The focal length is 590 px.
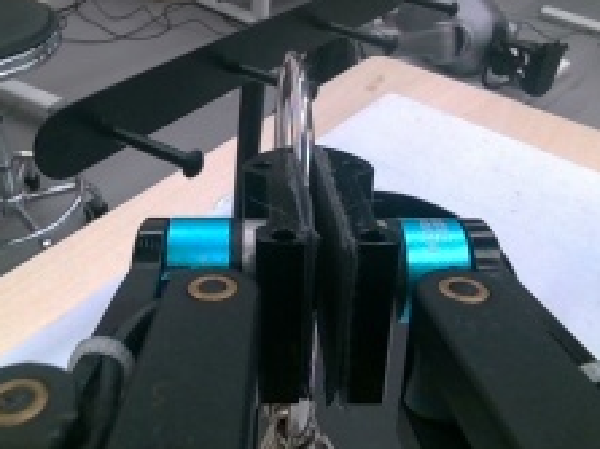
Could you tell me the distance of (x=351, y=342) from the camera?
86 millimetres

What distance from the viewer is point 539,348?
0.216 feet

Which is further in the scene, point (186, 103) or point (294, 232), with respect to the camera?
point (186, 103)

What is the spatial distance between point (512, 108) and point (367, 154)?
214 millimetres

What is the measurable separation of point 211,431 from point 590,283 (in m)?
0.423

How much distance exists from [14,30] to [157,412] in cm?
103.6

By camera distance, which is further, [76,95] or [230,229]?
[76,95]

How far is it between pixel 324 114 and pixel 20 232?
2.988ft

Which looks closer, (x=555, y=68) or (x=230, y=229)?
(x=230, y=229)

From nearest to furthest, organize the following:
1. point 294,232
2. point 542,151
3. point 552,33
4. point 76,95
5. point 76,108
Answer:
point 294,232, point 76,108, point 542,151, point 76,95, point 552,33

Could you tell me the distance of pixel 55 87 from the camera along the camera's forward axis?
5.823 feet

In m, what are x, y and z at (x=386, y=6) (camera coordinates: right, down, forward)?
(0.046, -0.118, 0.314)

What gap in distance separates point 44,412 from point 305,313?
41mm

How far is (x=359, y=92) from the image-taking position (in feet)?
2.057

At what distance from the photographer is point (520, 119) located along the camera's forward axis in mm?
614

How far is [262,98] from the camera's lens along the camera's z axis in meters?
0.272

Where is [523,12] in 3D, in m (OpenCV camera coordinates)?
(0.963, -0.926, 2.571)

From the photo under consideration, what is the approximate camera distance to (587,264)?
43.5 centimetres

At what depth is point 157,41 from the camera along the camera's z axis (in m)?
2.080

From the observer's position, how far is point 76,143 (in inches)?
7.09

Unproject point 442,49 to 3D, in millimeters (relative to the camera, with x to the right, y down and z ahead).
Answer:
(456, -567, 1901)

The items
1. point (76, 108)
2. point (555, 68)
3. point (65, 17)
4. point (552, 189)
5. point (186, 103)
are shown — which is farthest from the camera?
point (65, 17)

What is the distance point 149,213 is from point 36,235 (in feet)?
2.763
